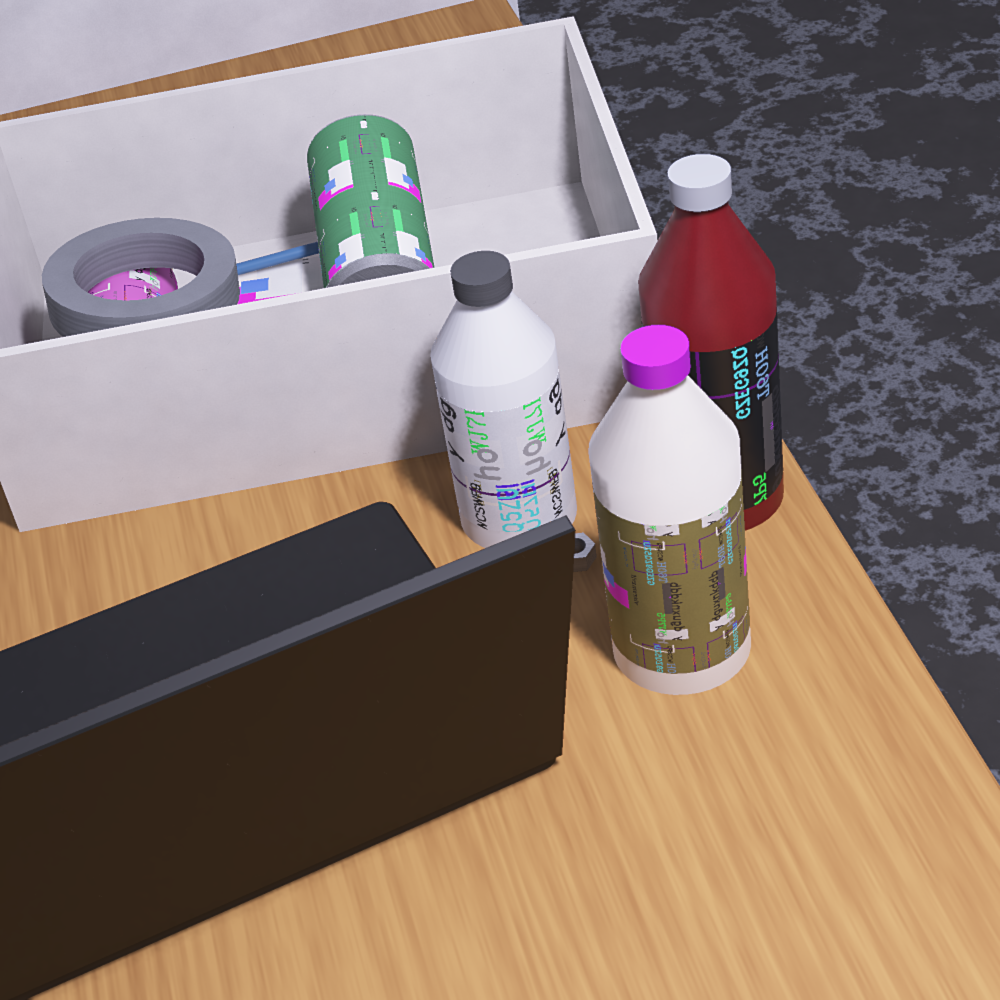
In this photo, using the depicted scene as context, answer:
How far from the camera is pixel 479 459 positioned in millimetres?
1019

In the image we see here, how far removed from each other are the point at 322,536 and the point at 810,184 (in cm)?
158.4

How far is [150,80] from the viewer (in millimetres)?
1515

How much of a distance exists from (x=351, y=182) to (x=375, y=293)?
0.129 metres

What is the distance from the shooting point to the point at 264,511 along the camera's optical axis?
1.110m

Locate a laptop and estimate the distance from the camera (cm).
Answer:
(265, 729), 78.4 cm

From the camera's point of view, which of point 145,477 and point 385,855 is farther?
point 145,477

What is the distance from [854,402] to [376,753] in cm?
141.9

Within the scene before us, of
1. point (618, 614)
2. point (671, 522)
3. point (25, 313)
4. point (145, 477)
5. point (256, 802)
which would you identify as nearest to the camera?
point (256, 802)

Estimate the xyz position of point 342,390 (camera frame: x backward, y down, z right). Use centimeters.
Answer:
(-109.2, -6.1, -8.7)

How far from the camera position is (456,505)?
43.06 inches

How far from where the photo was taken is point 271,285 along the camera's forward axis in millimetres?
1222

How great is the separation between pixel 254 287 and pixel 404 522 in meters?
0.231

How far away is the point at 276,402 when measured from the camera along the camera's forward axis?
3.580 ft

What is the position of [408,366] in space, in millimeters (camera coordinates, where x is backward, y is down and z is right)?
(-1089, -74, -51)

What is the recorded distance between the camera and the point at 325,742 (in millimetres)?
816

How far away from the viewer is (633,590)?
0.928 m

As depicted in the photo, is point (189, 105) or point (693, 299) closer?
point (693, 299)
